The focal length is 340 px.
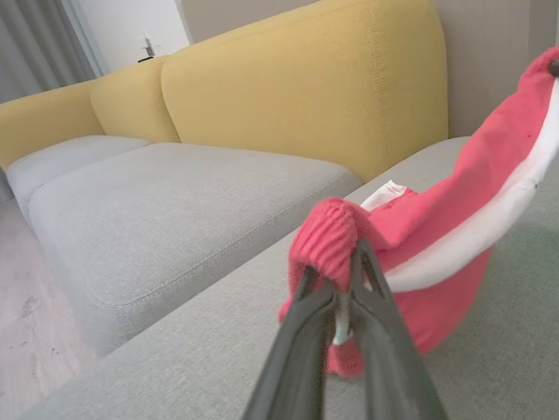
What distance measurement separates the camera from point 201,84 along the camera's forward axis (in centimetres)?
122.6

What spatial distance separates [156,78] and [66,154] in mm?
653

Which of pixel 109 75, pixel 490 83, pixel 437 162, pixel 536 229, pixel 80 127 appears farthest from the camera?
pixel 80 127

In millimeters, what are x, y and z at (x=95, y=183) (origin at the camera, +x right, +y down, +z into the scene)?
(-514, -74, 1053)

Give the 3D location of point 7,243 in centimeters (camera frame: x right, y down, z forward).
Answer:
(-142.9, 18.2, 200.1)

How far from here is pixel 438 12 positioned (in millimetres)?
774

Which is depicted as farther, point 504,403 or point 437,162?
point 437,162

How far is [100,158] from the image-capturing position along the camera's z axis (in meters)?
1.513

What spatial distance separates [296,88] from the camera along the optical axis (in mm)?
844

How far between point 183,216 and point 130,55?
7.237 feet

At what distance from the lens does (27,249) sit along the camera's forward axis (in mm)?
1837

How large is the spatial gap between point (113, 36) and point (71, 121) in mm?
649

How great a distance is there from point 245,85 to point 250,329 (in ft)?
2.816

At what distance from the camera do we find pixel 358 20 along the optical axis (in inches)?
25.98

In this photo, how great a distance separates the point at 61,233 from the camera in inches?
32.16

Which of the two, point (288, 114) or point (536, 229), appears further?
point (288, 114)

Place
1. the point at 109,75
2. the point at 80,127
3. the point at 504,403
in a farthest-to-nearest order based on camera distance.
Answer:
1. the point at 80,127
2. the point at 109,75
3. the point at 504,403

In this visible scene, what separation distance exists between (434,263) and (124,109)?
2.065 metres

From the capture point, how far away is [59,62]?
3126mm

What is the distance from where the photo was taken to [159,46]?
202.4cm

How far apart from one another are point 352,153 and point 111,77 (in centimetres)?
179.5

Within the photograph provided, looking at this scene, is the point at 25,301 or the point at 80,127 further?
the point at 80,127

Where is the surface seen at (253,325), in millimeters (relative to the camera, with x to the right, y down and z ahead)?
(-23, 105, 306)
